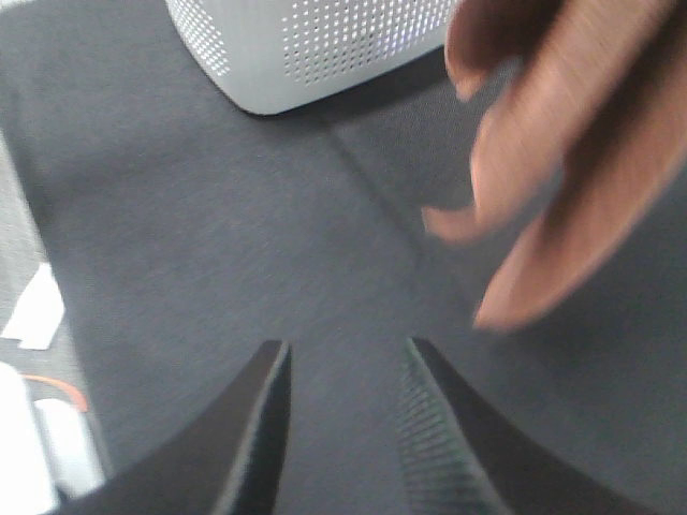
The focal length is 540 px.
(1) Seen from the camera, which is farther off, the spot at (383,334) or the spot at (355,153)?
A: the spot at (355,153)
B: the spot at (383,334)
Solution: A: the spot at (355,153)
(2) Seen from the camera, which is farther off, the spot at (396,193) or the spot at (459,336)?
A: the spot at (396,193)
B: the spot at (459,336)
Solution: A: the spot at (396,193)
(3) Seen from the camera, which is farther off, the spot at (147,28) or the spot at (485,383)?
A: the spot at (485,383)
B: the spot at (147,28)
Solution: B: the spot at (147,28)
(4) Tell me the distance between the camera and the spot at (104,39).
A: 181 millimetres
B: 269 millimetres
C: 400 millimetres
D: 595 millimetres
Solution: D: 595 millimetres
(5) distance from the spot at (355,153) to the spot at (459,336)?
A: 205 millimetres
B: 287 millimetres
Solution: A: 205 millimetres
